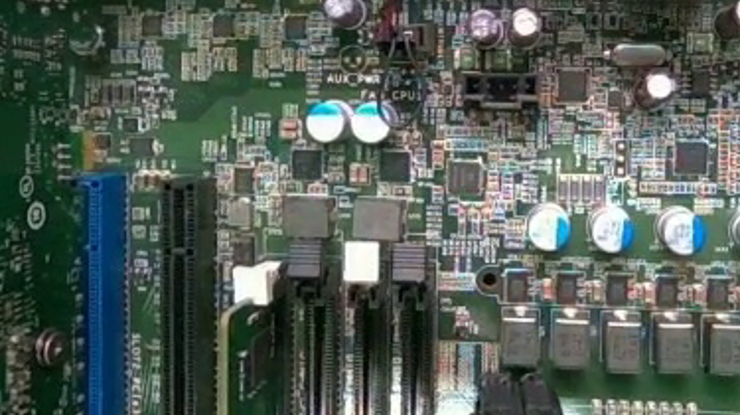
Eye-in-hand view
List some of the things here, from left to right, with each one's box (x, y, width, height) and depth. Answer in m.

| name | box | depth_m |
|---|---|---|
| silver cylindrical capacitor | [304, 101, 49, 43] | 0.155 |
| silver cylindrical capacitor | [351, 101, 48, 45] | 0.154 |
| silver cylindrical capacitor | [468, 8, 37, 41] | 0.148 |
| silver cylindrical capacitor | [509, 8, 34, 41] | 0.147 |
| silver cylindrical capacitor | [525, 202, 45, 51] | 0.152 |
| silver cylindrical capacitor | [588, 206, 47, 49] | 0.152 |
| silver cylindrical capacitor | [633, 69, 44, 42] | 0.146 |
| silver cylindrical capacitor | [655, 208, 51, 49] | 0.150 |

